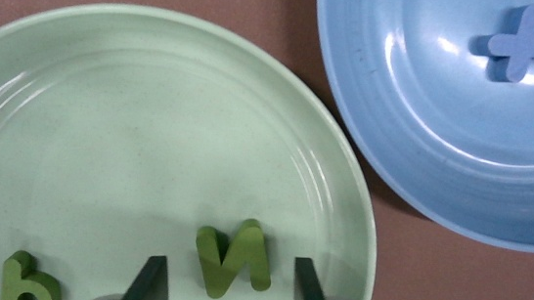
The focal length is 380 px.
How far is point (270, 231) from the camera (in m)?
0.170
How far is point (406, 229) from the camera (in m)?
0.174
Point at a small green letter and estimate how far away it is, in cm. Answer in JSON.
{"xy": [223, 260], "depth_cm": 16.4}
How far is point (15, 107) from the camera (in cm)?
15.6
